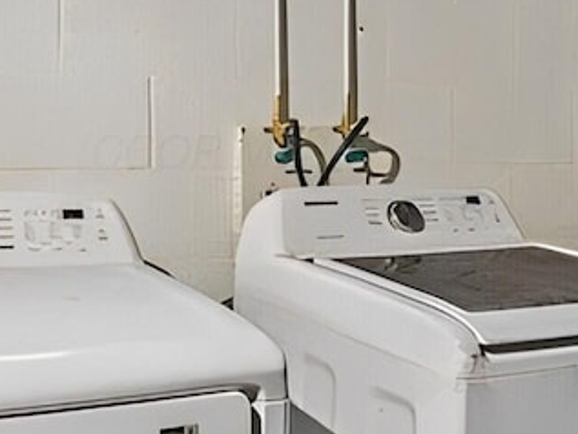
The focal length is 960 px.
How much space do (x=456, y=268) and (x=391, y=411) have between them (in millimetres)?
389

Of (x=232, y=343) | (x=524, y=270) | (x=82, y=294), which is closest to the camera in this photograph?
(x=232, y=343)

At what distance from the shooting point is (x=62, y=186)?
1.79 metres

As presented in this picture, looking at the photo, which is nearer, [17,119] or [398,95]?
[17,119]

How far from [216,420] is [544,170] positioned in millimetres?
1378

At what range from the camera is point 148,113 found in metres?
1.86

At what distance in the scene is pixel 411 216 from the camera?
1917mm

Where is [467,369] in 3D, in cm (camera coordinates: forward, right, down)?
(130, 23, 20)

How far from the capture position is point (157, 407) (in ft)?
3.67

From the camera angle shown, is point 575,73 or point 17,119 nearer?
point 17,119

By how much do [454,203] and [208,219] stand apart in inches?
19.7

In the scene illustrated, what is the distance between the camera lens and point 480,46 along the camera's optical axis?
7.21 ft

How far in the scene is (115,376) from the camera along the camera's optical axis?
110cm

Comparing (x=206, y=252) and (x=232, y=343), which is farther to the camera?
(x=206, y=252)

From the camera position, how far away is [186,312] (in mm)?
1312

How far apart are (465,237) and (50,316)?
0.97 meters

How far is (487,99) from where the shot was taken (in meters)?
2.22

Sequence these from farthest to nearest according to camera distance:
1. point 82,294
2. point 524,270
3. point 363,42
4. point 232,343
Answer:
point 363,42 → point 524,270 → point 82,294 → point 232,343

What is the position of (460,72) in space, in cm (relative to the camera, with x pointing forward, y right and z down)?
(218, 38, -33)

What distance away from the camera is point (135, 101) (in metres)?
1.85

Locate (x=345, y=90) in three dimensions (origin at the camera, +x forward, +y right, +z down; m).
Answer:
(2.05, 0.12, -0.27)

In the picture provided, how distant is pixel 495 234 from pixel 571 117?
50cm

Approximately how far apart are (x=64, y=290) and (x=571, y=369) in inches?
28.7
